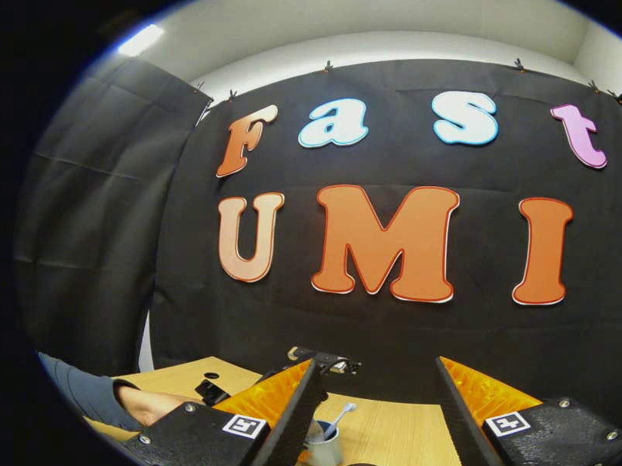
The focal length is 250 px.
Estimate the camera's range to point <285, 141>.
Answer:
Somewhere near 903 mm.
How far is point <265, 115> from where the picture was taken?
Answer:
Roughly 1056 mm from the viewpoint.
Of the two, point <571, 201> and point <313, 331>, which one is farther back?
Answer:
My answer is point <313, 331>.
